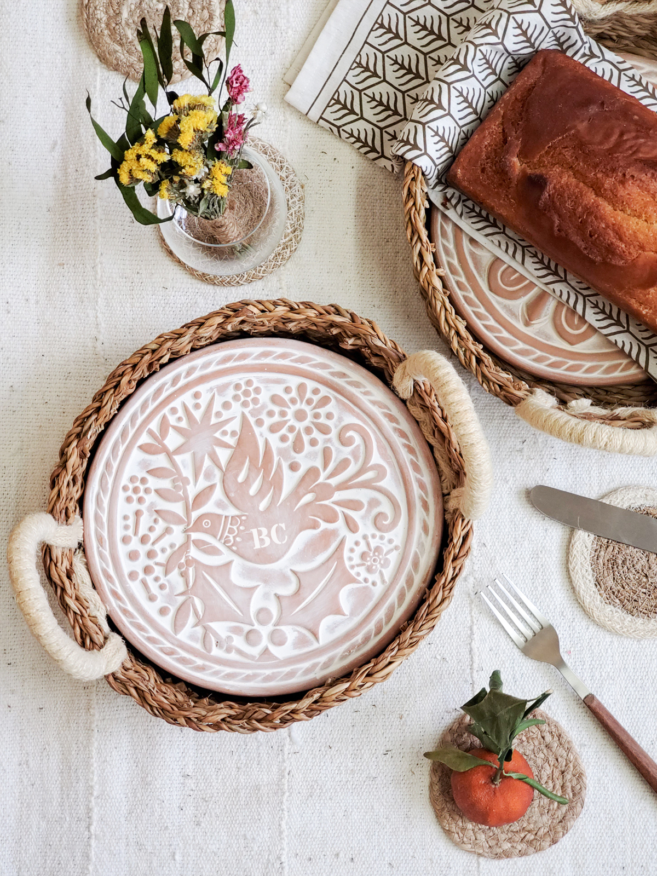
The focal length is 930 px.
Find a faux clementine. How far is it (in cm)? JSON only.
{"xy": [491, 795], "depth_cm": 57.9}
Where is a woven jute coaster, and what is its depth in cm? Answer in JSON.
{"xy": [540, 812], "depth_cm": 62.7}
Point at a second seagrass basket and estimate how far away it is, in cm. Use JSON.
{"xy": [325, 335], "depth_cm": 61.7}
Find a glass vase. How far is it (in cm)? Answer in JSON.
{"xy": [235, 225], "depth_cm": 60.6}
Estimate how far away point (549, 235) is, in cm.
59.0
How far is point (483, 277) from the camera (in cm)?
62.2
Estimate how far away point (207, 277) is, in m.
0.651
